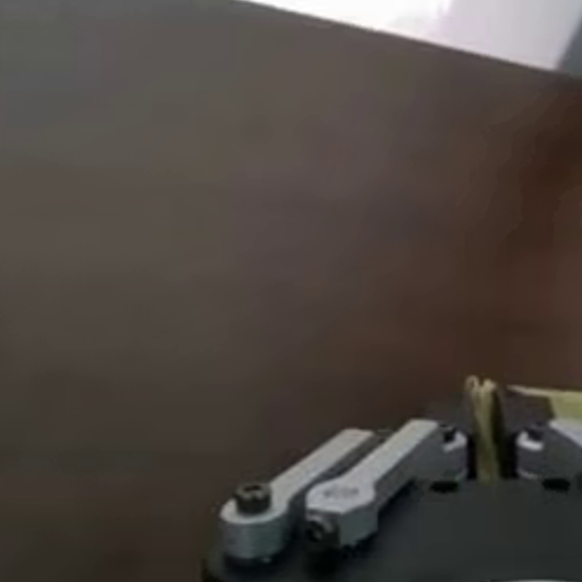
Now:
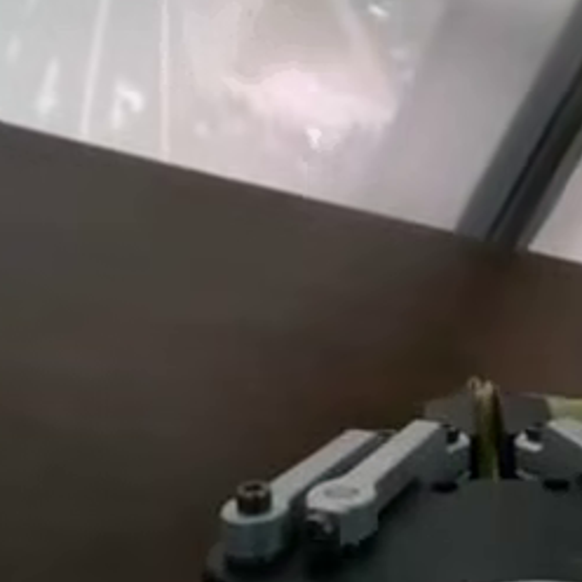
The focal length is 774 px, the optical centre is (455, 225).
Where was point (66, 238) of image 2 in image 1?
[52, 80]
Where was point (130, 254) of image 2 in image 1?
[142, 101]
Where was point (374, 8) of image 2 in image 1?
out of view
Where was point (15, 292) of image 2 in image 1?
out of view
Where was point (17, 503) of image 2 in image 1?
out of view
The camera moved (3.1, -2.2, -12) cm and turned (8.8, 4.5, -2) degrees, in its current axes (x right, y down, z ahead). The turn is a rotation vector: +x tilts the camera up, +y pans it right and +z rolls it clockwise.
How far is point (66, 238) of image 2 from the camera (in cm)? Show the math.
Same point in image 1: (52, 80)
Lens distortion: small
With the camera's turn undone = (52, 80) rotated by (-8.8, -4.5, 2) degrees = (-17, 181)
Parallax in x = -17 - 66 = -83 px
Pixels from centre = -17 - 455 = -472 px
Depth = (focal length · move right - pixels from centre · move ahead) / parallax = (774 · 3.1 - (-472) · (-12)) / (-83) = (2399.4 - 5664) / (-83) = -3264.6 / (-83) = 39.3 cm
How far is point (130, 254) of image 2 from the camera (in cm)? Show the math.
Same point in image 1: (142, 101)
Lens distortion: small
With the camera's turn undone = (142, 101) rotated by (-8.8, -4.5, 2) degrees = (76, 207)
Parallax in x = 76 - 130 = -54 px
Pixels from centre = 76 - 455 = -379 px
Depth = (focal length · move right - pixels from centre · move ahead) / parallax = (774 · 3.1 - (-379) · (-12)) / (-54) = (2399.4 - 4548) / (-54) = -2148.6 / (-54) = 39.8 cm
